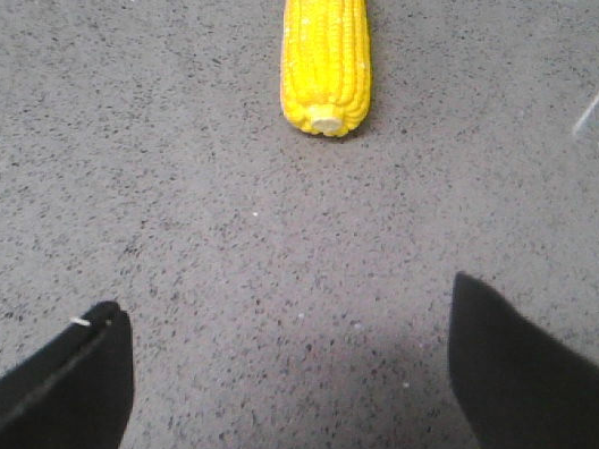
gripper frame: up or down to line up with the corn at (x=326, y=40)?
Up
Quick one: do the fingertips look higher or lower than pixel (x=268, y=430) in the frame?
Higher
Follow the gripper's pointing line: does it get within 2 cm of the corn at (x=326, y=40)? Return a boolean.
False
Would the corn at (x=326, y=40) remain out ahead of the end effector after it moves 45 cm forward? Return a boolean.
False
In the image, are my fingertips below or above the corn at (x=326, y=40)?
Below
